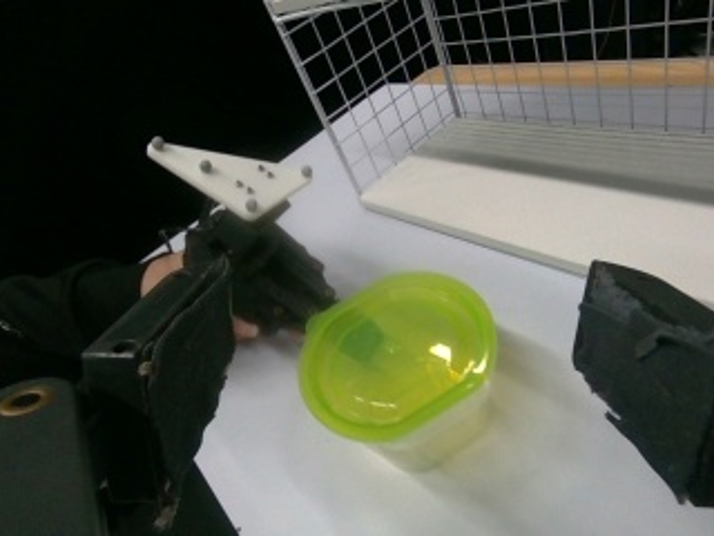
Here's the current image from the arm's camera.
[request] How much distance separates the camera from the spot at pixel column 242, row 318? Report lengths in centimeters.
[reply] 30.4
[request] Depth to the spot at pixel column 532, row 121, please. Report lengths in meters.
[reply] 0.465
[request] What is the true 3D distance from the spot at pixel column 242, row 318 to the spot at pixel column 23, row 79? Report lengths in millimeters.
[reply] 951
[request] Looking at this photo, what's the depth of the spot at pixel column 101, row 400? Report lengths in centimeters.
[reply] 6.4
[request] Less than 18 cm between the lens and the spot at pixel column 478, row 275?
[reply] no
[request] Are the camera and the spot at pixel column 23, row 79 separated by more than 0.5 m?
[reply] yes
